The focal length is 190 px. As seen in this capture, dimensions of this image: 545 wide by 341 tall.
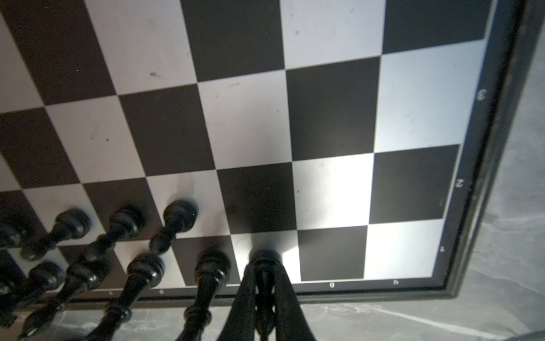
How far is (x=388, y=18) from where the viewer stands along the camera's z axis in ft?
0.220

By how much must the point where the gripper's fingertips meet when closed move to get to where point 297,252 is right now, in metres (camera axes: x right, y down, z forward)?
(0.018, -0.007, 0.010)

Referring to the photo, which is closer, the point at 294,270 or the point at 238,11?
the point at 238,11

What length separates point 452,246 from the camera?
98 millimetres

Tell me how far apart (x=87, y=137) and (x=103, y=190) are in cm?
2.6

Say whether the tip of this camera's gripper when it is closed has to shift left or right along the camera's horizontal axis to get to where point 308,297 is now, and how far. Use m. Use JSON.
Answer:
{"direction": "right", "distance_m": 0.027}

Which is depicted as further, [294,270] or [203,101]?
[294,270]

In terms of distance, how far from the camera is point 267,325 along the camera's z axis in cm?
8.0

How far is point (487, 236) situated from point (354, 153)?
114mm

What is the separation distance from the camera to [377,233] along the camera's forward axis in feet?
0.321

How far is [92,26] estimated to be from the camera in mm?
73

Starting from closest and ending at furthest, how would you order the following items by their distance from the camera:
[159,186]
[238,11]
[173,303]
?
[238,11] → [159,186] → [173,303]

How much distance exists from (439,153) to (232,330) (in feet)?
0.338

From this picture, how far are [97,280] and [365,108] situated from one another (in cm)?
16.9

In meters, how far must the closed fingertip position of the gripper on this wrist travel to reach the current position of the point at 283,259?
0.017

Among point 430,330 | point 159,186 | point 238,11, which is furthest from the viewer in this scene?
point 430,330

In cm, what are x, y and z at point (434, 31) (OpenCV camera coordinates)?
(6.0, -4.5, 6.8)

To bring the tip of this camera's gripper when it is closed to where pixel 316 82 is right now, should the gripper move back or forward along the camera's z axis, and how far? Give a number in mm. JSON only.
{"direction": "back", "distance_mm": 19}

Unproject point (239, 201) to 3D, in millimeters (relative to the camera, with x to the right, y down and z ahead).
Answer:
(-13, 16, 96)

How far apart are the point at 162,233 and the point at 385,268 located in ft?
0.380

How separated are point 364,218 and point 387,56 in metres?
0.067

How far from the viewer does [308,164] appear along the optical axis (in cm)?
8.7

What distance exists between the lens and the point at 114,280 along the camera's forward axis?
0.121 metres

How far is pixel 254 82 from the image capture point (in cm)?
7.7

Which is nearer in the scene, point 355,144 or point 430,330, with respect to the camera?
point 355,144

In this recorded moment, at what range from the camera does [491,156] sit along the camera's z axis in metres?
0.080

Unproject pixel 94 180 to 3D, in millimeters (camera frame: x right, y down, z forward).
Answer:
(-86, 6, 97)
